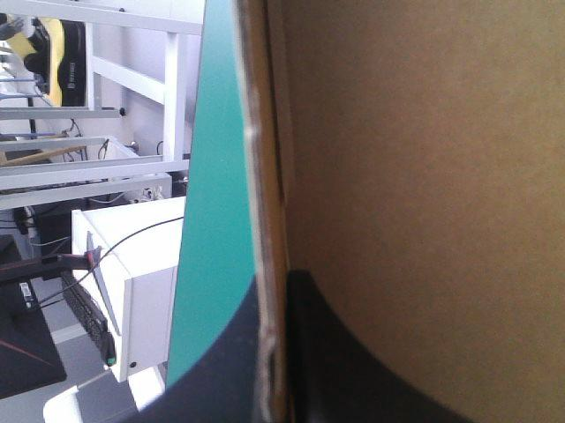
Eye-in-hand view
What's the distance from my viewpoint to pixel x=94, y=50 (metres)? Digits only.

2.381

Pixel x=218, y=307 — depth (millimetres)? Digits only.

483

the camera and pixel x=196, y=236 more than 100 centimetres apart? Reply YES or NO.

NO

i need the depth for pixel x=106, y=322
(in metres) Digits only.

1.381

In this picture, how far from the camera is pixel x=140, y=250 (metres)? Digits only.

1.359

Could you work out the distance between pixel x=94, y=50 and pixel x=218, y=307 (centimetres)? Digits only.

229.0

